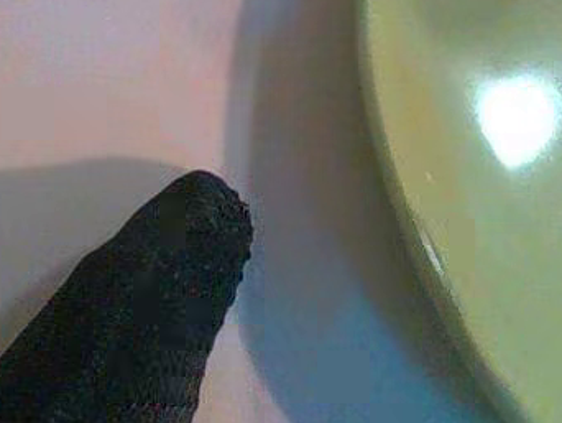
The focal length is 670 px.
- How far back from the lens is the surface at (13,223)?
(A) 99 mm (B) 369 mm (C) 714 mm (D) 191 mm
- A
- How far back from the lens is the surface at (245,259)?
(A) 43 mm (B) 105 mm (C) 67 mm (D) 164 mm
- B
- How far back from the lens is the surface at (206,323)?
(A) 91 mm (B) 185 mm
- A
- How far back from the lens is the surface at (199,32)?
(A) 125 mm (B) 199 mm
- A
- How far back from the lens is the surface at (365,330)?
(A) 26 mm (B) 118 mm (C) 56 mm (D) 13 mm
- B
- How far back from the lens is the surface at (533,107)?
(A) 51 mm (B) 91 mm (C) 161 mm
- C
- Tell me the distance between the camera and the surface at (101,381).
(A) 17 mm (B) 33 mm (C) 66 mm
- C
